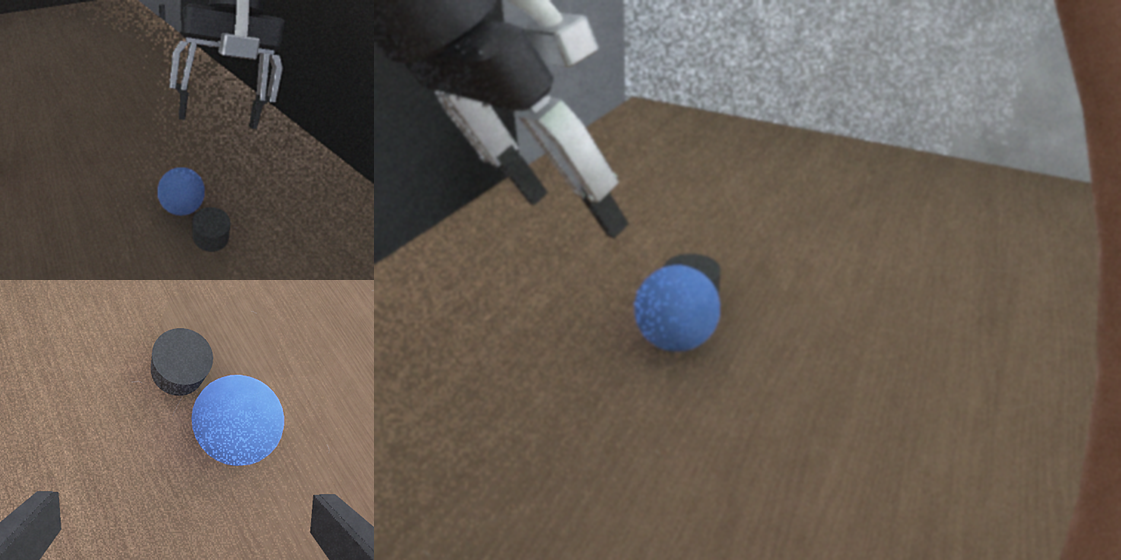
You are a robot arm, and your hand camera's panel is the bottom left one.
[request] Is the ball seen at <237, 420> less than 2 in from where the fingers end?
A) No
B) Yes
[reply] A
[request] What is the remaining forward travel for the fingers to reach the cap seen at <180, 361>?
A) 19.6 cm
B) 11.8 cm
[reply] B
